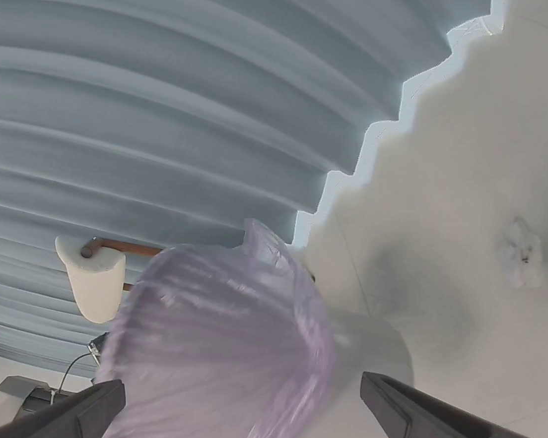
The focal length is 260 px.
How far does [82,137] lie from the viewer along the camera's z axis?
59.2 cm

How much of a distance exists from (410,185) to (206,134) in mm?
583

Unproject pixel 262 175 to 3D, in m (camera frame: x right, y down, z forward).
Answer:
(-0.035, -0.138, 0.822)

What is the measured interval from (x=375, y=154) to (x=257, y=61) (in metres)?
0.442

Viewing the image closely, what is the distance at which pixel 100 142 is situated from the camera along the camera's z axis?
0.617m

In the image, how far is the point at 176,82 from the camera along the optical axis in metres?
0.557

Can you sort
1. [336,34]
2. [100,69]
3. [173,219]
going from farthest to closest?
[173,219]
[336,34]
[100,69]

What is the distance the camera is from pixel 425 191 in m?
0.597

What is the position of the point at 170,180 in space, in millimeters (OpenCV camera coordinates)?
(-344, -136, 818)

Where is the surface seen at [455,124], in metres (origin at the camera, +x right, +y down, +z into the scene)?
(0.446, -0.241, 0.556)

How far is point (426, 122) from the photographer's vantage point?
2.100ft

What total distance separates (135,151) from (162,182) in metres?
0.163

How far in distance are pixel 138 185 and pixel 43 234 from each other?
538 millimetres

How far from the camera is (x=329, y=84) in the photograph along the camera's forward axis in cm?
66.0

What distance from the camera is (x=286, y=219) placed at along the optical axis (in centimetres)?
100.5

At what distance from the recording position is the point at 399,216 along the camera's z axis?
64.6cm

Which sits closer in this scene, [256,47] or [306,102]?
[256,47]

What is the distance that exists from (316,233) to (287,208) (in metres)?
0.154

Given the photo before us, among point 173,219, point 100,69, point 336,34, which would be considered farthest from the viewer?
point 173,219

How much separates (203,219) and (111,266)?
0.392 metres

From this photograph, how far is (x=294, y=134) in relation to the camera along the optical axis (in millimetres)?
702

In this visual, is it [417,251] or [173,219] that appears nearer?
[417,251]
